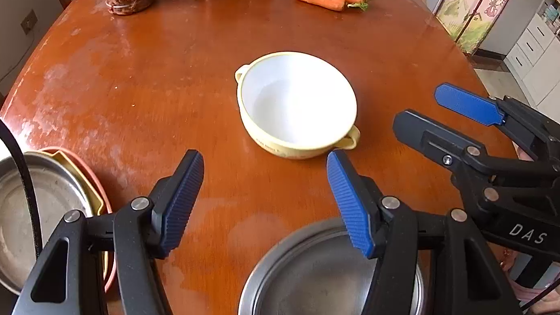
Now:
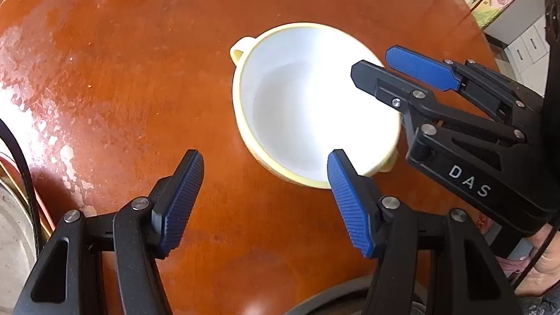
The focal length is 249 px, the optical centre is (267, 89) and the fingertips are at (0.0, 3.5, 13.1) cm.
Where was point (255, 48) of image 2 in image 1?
[249, 70]
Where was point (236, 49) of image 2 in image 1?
[238, 73]
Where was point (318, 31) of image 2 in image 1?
[297, 56]
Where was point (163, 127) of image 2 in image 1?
[190, 128]
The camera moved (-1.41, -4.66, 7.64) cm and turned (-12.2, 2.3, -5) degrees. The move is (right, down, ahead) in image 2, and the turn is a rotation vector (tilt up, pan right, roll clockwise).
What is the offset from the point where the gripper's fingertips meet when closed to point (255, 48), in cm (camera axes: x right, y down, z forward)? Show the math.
In image 1: (249, 70)
Lens distortion: small
Corrected for the turn = (249, 70) rotated by (12.2, -2.3, 5) degrees = (242, 13)
Parallax in y = 13 - 48 = -35 px
Pixels from centre = 13 - 89 = -76 px
Depth = (focal length * move down - pixels from centre * move ahead) / parallax = (249 * (-4.66) - (-76) * 7.64) / (-35) = (-1160.34 - (-580.64)) / (-35) = -579.7 / (-35) = 16.6 cm
Right of the camera = (x - centre x) * depth / focal length = (255 - 267) * 16.6 / 249 = -0.8 cm
Down from the camera = (y - centre y) * depth / focal length = (48 - 89) * 16.6 / 249 = -2.7 cm
Offset = (right, down, depth) - fingertips = (-0.8, -2.7, 16.6) - (0.0, 3.5, 13.1) = (-0.8, -6.2, 3.5) cm
Would the fingertips close on that exact spot? no
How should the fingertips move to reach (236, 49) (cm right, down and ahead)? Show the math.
In image 1: (238, 73)
Lens distortion: small
Corrected for the turn = (238, 73) rotated by (12.2, -2.3, 5) degrees = (230, 15)
Parallax in y = 15 - 49 = -34 px
Pixels from centre = 15 - 89 = -74 px
Depth = (focal length * move down - pixels from centre * move ahead) / parallax = (249 * (-4.66) - (-74) * 7.64) / (-34) = (-1160.34 - (-565.36)) / (-34) = -594.98 / (-34) = 17.5 cm
Right of the camera = (x - centre x) * depth / focal length = (236 - 267) * 17.5 / 249 = -2.2 cm
Down from the camera = (y - centre y) * depth / focal length = (49 - 89) * 17.5 / 249 = -2.8 cm
Offset = (right, down, depth) - fingertips = (-2.2, -2.8, 17.5) - (0.0, 3.5, 13.1) = (-2.2, -6.3, 4.4) cm
Would the fingertips close on that exact spot? no
